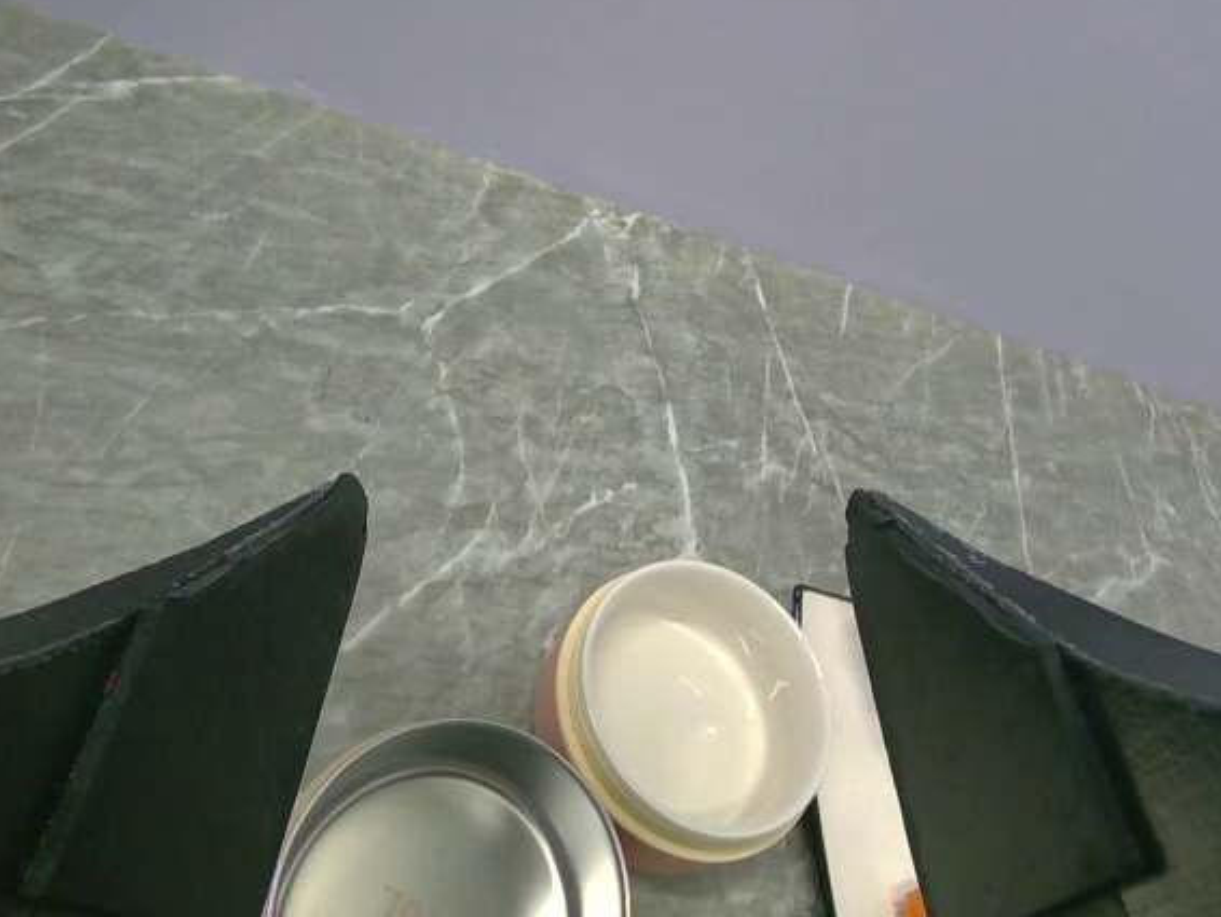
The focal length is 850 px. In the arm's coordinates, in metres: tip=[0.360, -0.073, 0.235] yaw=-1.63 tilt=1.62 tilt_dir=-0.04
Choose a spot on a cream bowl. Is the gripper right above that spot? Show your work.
Cream bowl: at (693, 710)
Where the gripper would land: (370, 823)
Offset right in the image ≈ 0.125 m
Offset up in the image ≈ 0.061 m
Image right, in the arm's axes = (cos(yaw), sin(yaw)) = (cos(-1.63), sin(-1.63)) = (-0.059, -0.998)
Image up, in the arm's axes = (-sin(yaw), cos(yaw)) = (0.998, -0.059)
Move = offset right × image right + offset up × image up = 0.125 × (-0.059, -0.998) + 0.061 × (0.998, -0.059) = (0.054, -0.128) m
Goal = tip + move = (0.360, -0.073) + (0.054, -0.128) = (0.414, -0.201) m
Distance to move = √(0.054² + (-0.128)²) = 0.139 m
Lined up (within 0.02 m)? 0.139 ≥ 0.02, so no
